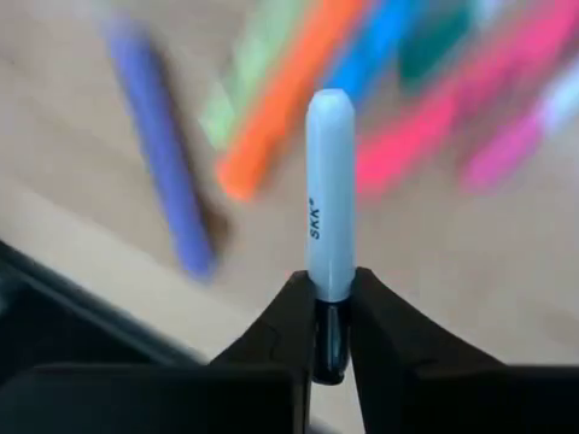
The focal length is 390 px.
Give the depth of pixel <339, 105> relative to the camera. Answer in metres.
0.079 m
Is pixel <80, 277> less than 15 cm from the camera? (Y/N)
N
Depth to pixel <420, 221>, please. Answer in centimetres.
17.9 cm
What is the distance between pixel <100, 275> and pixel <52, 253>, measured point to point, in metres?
0.035 m
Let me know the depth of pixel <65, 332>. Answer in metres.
0.249 m
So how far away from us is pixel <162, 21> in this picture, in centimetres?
18.0 cm
